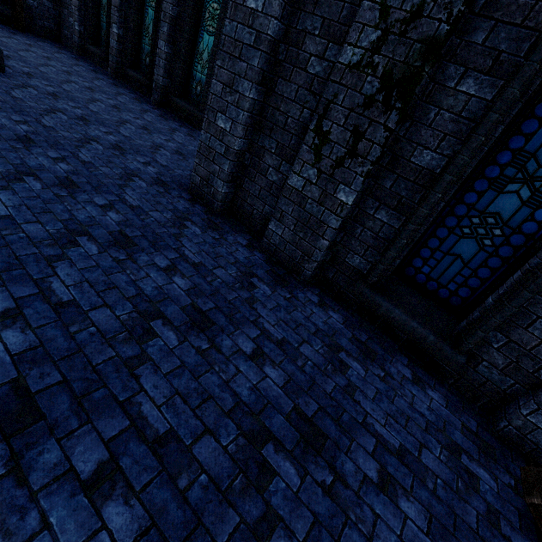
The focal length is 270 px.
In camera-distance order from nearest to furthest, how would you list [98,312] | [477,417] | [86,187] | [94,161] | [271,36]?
[98,312] → [477,417] → [271,36] → [86,187] → [94,161]

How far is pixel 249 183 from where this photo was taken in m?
4.69

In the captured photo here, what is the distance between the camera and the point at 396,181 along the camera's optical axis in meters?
3.37

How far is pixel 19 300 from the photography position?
7.67ft

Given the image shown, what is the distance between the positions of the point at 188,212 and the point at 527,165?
14.7 feet

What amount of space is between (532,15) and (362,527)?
4.42 m

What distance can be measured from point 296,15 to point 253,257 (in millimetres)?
3232

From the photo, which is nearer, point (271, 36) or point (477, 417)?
point (477, 417)

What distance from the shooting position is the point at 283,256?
14.1ft

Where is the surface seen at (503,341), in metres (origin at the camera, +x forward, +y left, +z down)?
(3.15, -2.67, 0.81)

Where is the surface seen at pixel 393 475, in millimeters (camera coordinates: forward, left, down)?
(2355, -1052, 1750)

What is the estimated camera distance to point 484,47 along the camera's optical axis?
104 inches

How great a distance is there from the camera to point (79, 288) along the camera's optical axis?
2656 mm

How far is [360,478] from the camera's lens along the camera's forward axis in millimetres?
2232

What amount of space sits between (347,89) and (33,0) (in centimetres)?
1614

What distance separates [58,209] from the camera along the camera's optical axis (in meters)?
3.46

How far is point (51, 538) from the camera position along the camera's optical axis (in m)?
1.41

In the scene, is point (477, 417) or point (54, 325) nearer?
point (54, 325)

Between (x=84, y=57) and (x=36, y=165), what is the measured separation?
12.3 m

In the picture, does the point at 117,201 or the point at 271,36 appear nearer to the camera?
the point at 271,36

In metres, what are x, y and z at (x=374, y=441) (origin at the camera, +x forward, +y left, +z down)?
(2.54, -0.96, 1.58)

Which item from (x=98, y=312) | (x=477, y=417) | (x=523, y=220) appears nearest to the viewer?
(x=98, y=312)

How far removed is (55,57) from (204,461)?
1427 cm
